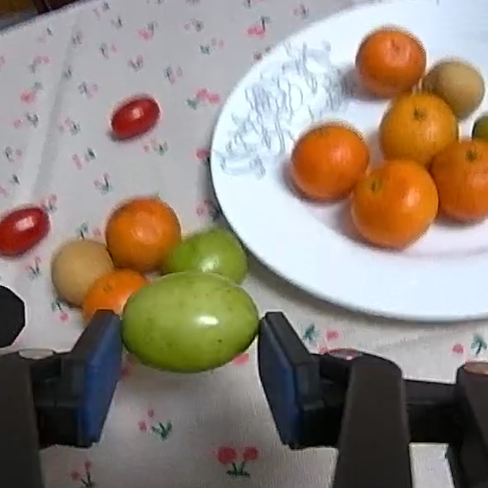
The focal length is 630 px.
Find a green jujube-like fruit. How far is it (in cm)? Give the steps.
Location: (191, 322)
Edge pixels: (186, 373), (194, 275)
Size in pixels = sqrt((194 - 186)^2 + (373 - 275)^2) = 98 px
True size: about 2.3 cm
Depth = focal length * true size / size in pixels = 630 * 2.3 / 98 = 14.8 cm
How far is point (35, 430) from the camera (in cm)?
7.4
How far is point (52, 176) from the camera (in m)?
0.338
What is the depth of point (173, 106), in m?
0.347
